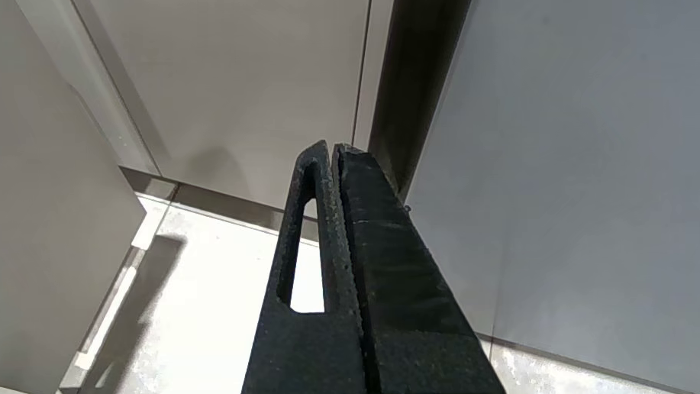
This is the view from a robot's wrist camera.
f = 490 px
How far from the camera would you say the surface at x=666, y=267 is? Answer: 463mm
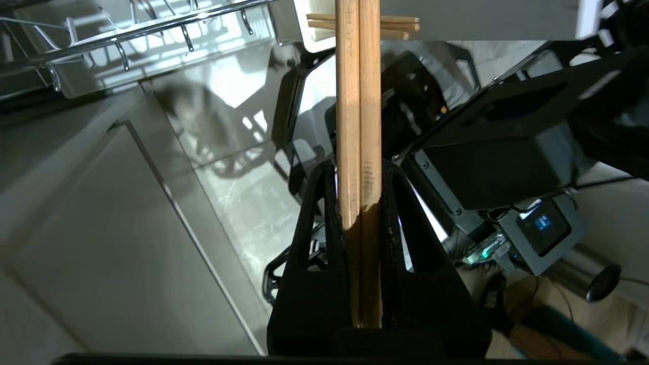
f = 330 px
How far from the camera would you say the surface at x=214, y=170 is? Answer: 990mm
